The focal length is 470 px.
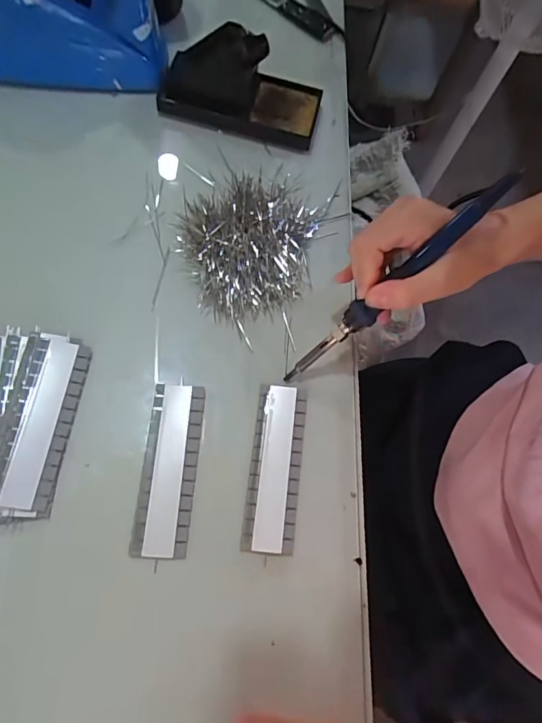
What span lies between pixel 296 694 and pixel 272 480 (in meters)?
0.14

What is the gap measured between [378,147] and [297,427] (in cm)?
83.0

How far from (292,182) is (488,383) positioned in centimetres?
29.6

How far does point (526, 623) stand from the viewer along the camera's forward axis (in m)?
0.39

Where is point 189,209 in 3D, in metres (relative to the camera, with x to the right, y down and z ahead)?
(-0.076, -0.142, 0.443)

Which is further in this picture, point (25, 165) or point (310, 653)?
point (25, 165)

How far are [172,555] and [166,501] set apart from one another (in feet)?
0.12

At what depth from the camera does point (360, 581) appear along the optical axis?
1.133 ft

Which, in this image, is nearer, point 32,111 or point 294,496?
point 294,496

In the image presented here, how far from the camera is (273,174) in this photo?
1.562 feet

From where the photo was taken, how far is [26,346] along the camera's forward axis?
36.8 cm

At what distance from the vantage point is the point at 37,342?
0.37 meters

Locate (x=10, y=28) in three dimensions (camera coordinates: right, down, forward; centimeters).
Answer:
(-23.2, -29.6, 42.1)

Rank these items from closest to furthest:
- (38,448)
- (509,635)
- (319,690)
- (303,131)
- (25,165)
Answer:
(319,690) < (38,448) < (509,635) < (25,165) < (303,131)

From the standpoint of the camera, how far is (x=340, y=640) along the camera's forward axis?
1.074 feet

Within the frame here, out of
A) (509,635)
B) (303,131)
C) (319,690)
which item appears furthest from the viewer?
(303,131)

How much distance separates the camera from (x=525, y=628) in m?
0.39

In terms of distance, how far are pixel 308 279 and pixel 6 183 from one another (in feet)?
0.98

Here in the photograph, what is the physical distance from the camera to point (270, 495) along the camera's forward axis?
0.36 meters

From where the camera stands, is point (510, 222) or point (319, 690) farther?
point (510, 222)

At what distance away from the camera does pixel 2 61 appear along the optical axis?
44.6 cm

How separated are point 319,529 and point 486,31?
30.86 inches

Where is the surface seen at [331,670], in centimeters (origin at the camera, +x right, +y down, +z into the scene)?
(4.1, 20.7, 31.8)
